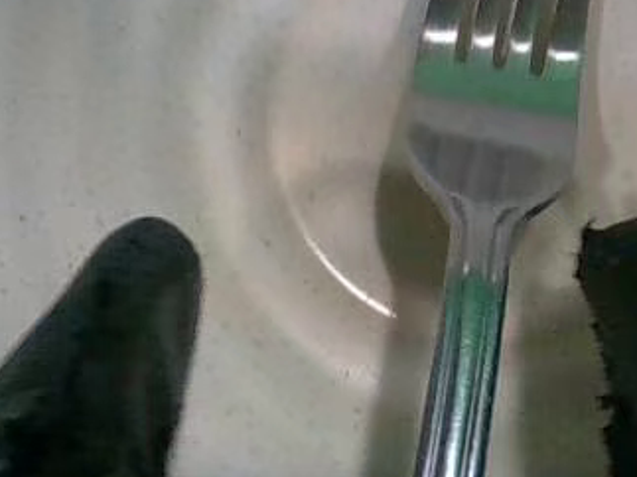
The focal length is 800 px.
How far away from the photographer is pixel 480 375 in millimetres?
99

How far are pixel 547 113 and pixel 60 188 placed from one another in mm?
73

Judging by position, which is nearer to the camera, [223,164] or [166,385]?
[166,385]

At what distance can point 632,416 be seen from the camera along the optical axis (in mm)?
88

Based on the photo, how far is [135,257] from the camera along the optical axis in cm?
10.4

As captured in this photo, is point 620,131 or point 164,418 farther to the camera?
point 620,131

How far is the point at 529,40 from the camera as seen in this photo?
11.6cm

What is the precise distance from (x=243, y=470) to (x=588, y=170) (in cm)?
6.9

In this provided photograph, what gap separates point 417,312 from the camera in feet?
0.409

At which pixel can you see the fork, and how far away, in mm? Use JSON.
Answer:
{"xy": [495, 178], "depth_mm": 112}

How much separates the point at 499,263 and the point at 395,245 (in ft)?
0.072

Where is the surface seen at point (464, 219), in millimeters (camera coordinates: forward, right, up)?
(110, 20, 3)

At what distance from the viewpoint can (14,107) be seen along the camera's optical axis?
11.7 centimetres

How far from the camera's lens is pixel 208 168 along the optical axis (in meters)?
0.127

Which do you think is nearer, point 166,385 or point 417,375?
point 166,385

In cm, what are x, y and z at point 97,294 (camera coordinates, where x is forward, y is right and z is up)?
(9.5, -2.6, -0.6)

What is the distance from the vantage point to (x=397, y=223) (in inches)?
4.94

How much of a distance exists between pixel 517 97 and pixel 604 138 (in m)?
0.018
